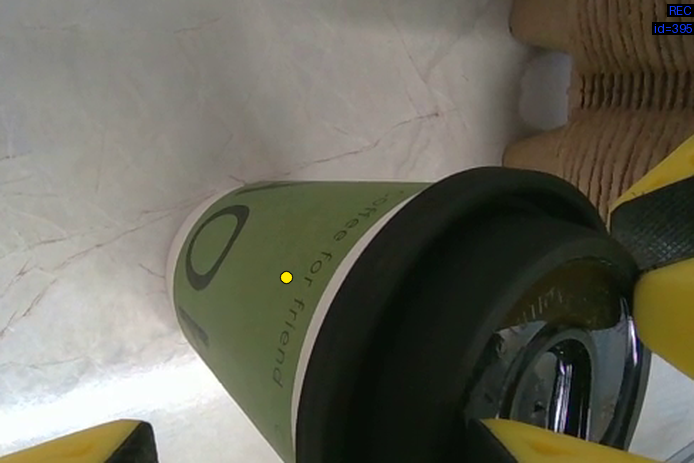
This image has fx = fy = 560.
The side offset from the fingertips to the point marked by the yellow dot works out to 0.2 inches left.
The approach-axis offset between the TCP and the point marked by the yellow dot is 1.3 inches.
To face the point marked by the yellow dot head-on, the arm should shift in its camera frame up.
